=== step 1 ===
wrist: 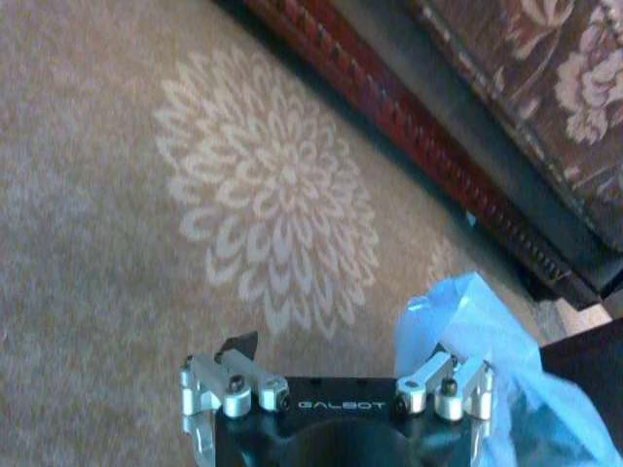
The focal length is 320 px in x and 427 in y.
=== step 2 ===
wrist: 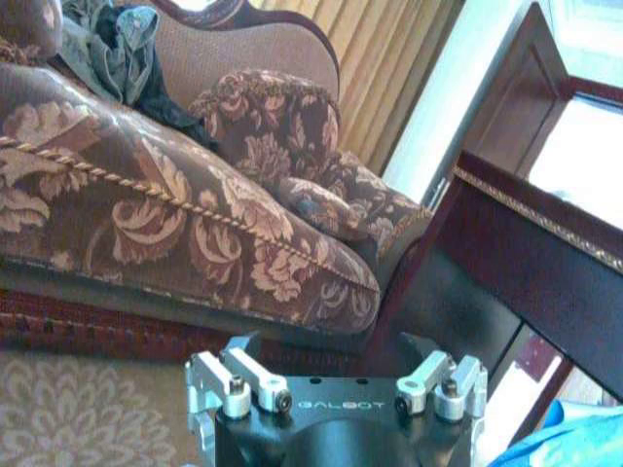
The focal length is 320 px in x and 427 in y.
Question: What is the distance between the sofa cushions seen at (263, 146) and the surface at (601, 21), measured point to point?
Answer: around 2954mm

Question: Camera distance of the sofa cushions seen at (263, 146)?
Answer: around 1437mm

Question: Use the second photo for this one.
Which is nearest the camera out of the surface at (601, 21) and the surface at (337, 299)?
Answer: the surface at (337, 299)

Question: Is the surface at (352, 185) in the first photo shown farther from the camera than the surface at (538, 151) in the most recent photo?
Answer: no

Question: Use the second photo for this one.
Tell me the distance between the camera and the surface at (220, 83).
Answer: around 1326mm

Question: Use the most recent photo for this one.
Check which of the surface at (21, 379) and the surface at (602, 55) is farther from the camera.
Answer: the surface at (602, 55)

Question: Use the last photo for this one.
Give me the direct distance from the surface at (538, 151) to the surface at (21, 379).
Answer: around 3507mm

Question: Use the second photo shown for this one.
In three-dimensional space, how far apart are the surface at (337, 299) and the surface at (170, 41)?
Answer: around 1084mm

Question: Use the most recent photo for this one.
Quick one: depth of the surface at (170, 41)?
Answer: around 1350mm

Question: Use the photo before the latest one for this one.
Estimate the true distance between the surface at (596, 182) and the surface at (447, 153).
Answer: around 304mm

